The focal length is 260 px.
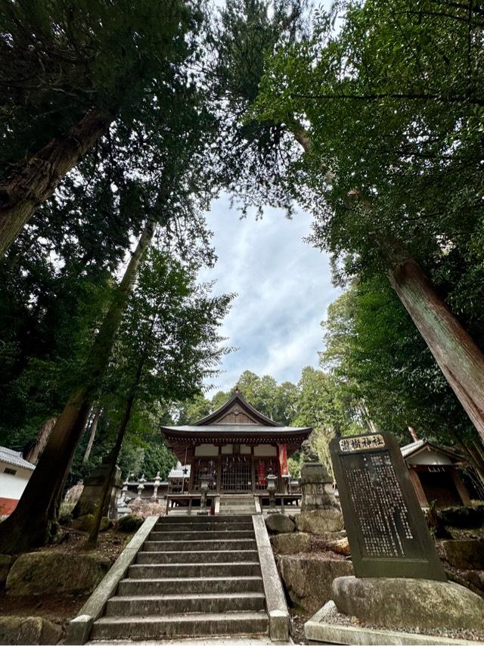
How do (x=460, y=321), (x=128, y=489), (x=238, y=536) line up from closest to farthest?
(x=460, y=321), (x=238, y=536), (x=128, y=489)

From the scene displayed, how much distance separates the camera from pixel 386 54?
3533 millimetres

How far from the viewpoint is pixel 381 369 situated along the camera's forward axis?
681 cm

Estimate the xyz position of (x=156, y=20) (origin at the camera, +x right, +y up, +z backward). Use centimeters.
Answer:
(-174, 618, -526)

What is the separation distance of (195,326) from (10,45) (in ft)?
21.0

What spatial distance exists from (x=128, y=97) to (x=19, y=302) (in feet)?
20.1

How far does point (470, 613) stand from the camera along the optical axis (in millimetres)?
2623

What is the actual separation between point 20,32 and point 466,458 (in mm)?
13815

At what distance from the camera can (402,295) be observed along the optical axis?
517 centimetres

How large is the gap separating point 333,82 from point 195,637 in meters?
8.11

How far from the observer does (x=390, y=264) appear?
16.6 ft

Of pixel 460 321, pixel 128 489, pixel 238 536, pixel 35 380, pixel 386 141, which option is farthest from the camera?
pixel 128 489

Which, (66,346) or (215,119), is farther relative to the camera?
(215,119)

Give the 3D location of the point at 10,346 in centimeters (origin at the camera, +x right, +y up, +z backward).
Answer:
(-589, -59, -655)

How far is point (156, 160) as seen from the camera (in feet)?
26.3

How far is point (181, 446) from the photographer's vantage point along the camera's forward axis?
13758 millimetres

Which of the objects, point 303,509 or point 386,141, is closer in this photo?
point 386,141

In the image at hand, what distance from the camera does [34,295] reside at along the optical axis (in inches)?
303

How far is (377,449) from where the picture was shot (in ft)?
13.9

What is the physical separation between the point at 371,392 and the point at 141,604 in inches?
269

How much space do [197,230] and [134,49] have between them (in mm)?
5532

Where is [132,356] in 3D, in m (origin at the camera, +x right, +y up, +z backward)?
(-2.56, -0.79, -6.03)

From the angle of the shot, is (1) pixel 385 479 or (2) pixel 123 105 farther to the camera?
(2) pixel 123 105
